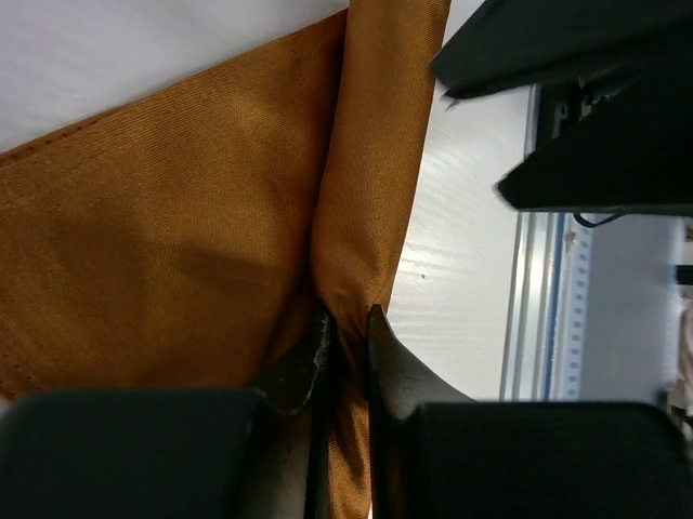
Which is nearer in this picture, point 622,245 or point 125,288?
point 125,288

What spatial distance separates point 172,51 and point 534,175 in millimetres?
114

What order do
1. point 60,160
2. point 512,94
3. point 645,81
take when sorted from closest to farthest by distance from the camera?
point 60,160
point 645,81
point 512,94

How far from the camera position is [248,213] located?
13.5cm

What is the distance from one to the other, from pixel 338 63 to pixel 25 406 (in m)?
0.152

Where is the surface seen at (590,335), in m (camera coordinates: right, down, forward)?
(0.206, 0.064, 0.365)

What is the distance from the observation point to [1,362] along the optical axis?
0.094m

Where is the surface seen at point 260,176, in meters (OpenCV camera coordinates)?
(-0.030, -0.028, 0.138)

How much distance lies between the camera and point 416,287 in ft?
0.651

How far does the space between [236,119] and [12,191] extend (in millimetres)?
62

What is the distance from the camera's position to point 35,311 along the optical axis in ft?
0.321

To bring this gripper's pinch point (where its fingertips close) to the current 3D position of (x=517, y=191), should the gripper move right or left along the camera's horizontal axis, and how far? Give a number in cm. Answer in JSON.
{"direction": "right", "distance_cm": 5.5}

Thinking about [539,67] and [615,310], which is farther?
[615,310]

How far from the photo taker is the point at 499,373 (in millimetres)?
258

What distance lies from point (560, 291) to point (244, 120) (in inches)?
10.61

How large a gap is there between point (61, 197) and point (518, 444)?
112 millimetres

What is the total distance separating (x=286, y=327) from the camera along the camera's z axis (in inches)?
5.72

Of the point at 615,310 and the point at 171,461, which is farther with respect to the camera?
the point at 615,310

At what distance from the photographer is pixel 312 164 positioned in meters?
0.152

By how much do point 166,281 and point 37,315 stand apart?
30 millimetres

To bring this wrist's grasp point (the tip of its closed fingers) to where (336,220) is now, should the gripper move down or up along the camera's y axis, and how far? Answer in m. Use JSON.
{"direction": "up", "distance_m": 0.032}

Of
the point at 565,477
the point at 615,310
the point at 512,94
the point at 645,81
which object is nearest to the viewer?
the point at 565,477

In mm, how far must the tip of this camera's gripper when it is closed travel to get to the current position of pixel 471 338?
111

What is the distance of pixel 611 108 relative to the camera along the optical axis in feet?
0.422

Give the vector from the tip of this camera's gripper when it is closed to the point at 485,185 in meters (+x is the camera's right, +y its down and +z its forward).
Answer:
(0.077, -0.062, 0.091)

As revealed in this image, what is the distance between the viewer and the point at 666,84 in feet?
0.399

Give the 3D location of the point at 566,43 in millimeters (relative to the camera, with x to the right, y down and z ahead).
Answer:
(38, -39, 75)
